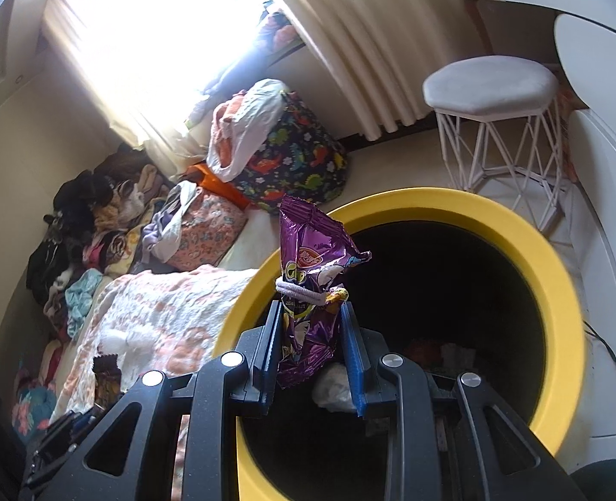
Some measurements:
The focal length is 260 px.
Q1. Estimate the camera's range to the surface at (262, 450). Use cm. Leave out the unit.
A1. 16.0

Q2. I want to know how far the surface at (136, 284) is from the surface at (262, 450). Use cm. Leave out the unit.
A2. 54.3

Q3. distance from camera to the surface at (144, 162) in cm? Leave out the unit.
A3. 157.3

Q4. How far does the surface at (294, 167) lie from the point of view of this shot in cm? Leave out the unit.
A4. 105.7

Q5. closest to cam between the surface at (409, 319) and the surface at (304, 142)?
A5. surface at (409, 319)

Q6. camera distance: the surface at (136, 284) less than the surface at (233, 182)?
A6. Yes.

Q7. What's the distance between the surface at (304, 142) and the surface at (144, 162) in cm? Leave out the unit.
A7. 131.2

